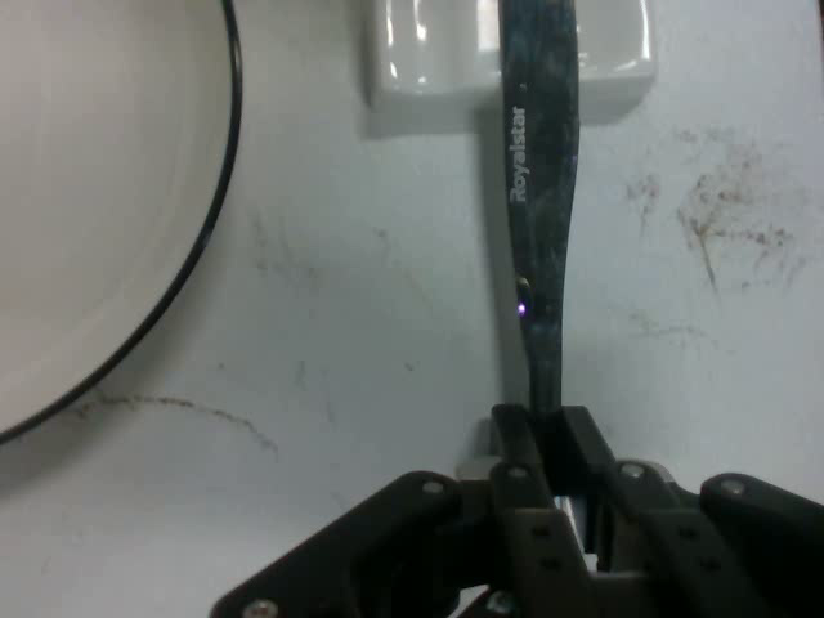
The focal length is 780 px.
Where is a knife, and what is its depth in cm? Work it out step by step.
Location: (540, 259)
Opposite edges: (507, 207), (571, 205)
Size in pixels = sqrt((571 - 507)^2 + (207 - 205)^2) = 64 px
Physical size ≈ 1.6 cm
Depth = focal length * physical size / size in pixels = 780 * 1.6 / 64 = 19.5 cm
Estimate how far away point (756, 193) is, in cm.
21.1
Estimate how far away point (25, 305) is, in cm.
19.7
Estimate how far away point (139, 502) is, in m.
0.20
